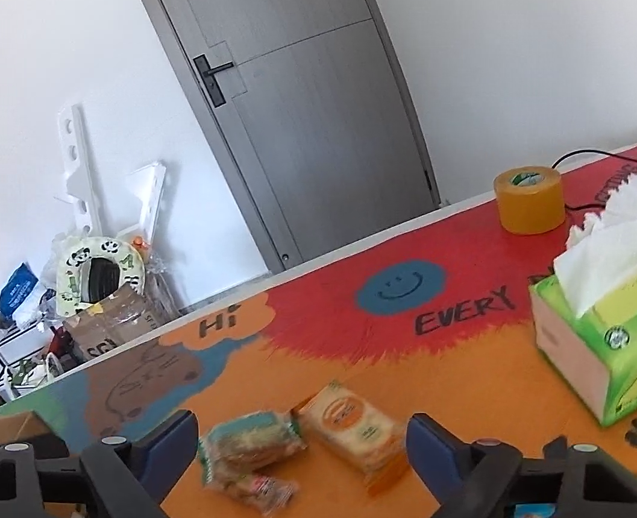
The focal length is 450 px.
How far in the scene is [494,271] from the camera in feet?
1.341

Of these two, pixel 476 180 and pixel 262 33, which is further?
pixel 262 33

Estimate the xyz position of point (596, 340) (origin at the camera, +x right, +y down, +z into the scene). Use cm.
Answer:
(15.7, 4.1, 21.6)

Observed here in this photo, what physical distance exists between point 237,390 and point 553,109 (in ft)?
2.982

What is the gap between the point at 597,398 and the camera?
0.728ft

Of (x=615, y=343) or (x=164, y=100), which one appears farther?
(x=164, y=100)

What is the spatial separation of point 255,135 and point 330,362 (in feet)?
5.099

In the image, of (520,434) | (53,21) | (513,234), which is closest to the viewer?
(520,434)

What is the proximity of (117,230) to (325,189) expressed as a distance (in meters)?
0.904

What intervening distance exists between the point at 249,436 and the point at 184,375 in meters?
0.178

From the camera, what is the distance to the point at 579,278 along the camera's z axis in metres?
0.239

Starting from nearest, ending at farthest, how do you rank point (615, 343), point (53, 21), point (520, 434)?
1. point (615, 343)
2. point (520, 434)
3. point (53, 21)

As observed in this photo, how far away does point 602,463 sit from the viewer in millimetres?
72

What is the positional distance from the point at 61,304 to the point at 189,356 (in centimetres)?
137.7

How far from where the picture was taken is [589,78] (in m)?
0.712

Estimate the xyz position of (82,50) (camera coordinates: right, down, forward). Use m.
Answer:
(-0.934, -0.877, 1.517)

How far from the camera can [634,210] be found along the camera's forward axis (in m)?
0.231

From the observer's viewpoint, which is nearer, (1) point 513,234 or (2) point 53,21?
(1) point 513,234

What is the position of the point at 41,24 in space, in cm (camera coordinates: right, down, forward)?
(-111.8, -101.9, 143.1)

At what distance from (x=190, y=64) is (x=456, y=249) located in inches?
60.52

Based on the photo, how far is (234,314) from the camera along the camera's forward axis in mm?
518

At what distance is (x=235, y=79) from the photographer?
1.689 meters

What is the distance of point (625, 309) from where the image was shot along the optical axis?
0.218 meters
